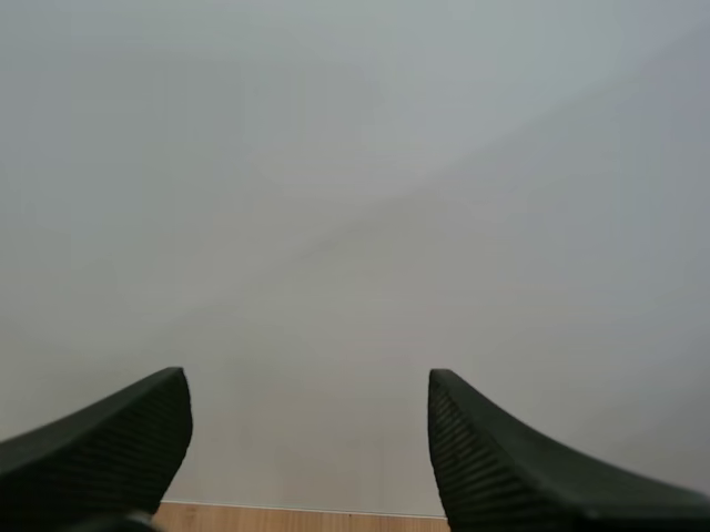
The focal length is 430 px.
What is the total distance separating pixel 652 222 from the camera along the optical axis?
0.775 feet

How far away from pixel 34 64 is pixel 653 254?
0.34m

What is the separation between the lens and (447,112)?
0.21m

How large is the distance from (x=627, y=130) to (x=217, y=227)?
0.22m

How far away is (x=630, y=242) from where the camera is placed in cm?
24.3

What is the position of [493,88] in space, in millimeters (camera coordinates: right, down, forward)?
(63, -85, 200)

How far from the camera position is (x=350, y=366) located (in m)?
0.31

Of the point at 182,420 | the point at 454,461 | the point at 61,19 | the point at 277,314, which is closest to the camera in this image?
the point at 454,461

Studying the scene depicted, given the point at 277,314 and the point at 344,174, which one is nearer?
the point at 344,174

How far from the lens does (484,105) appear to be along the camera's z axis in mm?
204

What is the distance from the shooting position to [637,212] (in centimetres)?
23.3

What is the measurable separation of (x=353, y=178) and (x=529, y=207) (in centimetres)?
9.7

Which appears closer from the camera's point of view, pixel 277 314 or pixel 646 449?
pixel 277 314

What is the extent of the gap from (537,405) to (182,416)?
292mm

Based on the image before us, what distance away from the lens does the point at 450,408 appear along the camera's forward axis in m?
0.10

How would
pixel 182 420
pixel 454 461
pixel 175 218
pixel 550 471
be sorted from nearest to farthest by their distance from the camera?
pixel 550 471 → pixel 454 461 → pixel 182 420 → pixel 175 218

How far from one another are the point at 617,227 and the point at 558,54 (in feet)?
0.34

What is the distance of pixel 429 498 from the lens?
16.44 inches

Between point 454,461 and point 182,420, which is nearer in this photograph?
point 454,461

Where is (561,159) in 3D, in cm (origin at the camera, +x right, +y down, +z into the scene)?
(10.4, -5.7, 21.7)

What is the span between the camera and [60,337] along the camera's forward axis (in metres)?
0.29

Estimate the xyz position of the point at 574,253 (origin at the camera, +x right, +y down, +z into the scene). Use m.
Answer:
(0.125, -0.010, 0.248)

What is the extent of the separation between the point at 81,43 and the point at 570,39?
0.22 meters
